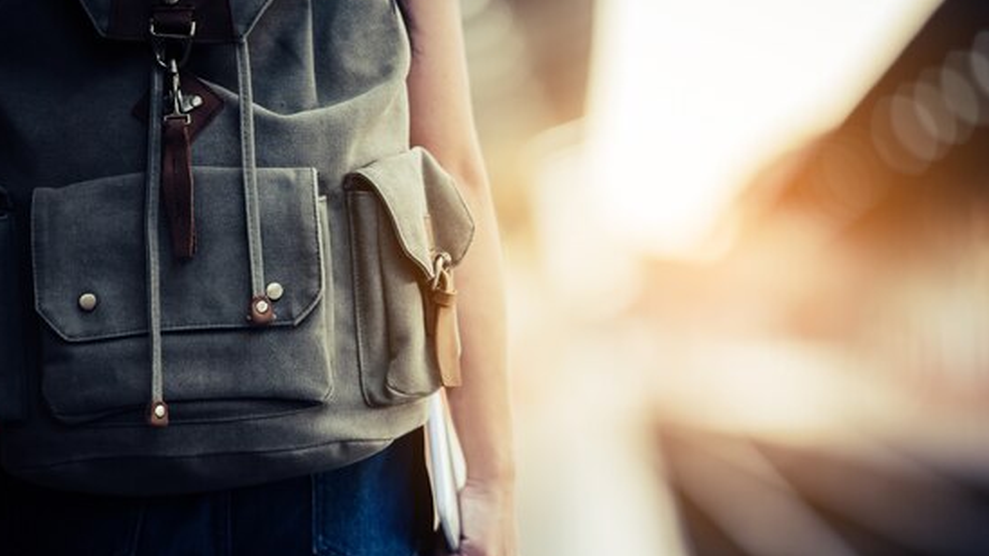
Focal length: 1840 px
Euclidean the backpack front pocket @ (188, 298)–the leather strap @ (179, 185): 0.08 meters
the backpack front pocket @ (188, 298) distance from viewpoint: 1.23 meters
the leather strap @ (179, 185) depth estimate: 1.22 meters
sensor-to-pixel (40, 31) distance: 1.26 meters
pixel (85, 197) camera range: 1.23 meters
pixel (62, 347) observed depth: 1.22 meters
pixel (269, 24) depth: 1.28 meters
